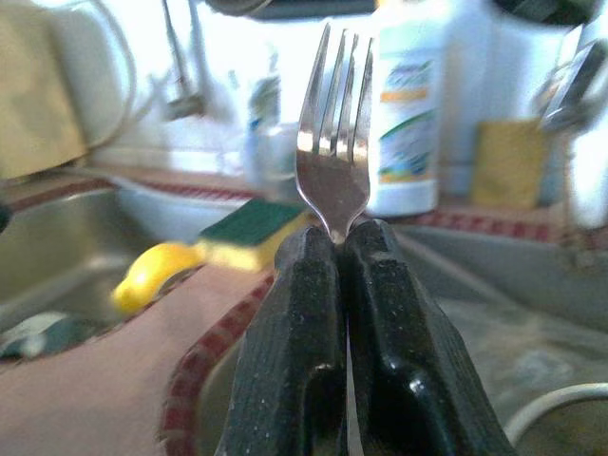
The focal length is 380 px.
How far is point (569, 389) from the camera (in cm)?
28.0
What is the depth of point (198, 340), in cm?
24.4
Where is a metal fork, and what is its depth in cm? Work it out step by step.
Location: (332, 173)
Edges: (298, 133), (369, 134)
Span in the image = √((369 - 298)² + (134 - 133)²) = 71 px
True span ≈ 2.3 cm
Distance = focal length × true span / span in the image = 380 × 2.3 / 71 = 12.3 cm
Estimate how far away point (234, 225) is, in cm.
34.9
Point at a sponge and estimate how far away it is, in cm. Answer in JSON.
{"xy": [243, 241], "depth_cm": 32.2}
